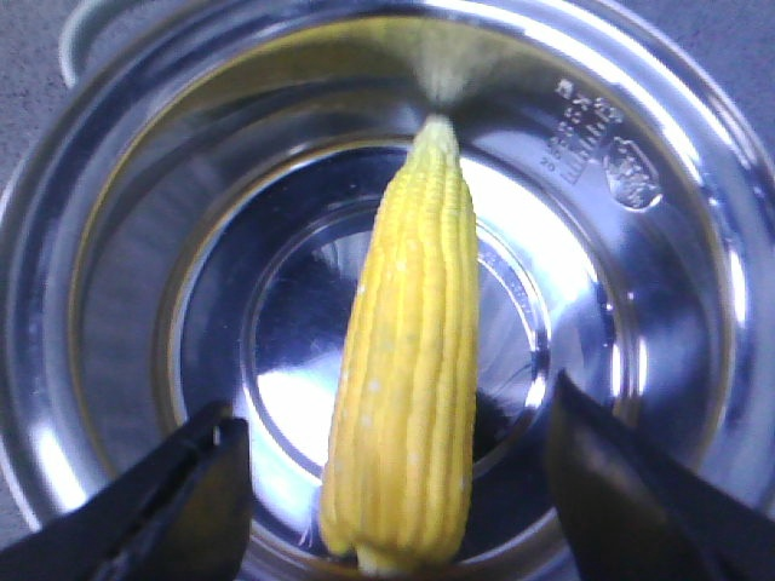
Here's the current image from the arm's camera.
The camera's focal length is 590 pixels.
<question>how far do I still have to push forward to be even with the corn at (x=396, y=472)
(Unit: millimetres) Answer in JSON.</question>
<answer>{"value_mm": 39}</answer>
